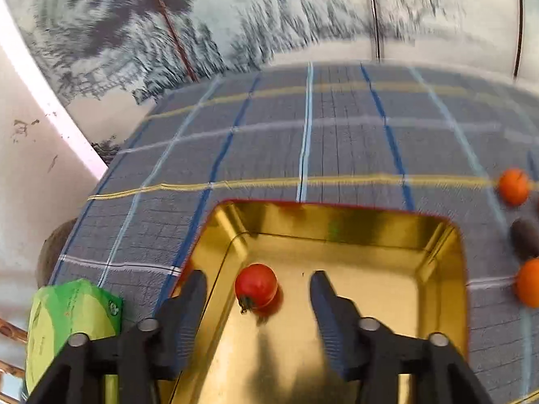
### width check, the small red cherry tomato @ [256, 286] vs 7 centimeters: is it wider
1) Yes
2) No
2

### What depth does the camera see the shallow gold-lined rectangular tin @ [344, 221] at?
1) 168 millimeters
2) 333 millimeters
1

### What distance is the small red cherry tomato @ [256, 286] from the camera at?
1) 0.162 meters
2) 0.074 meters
1

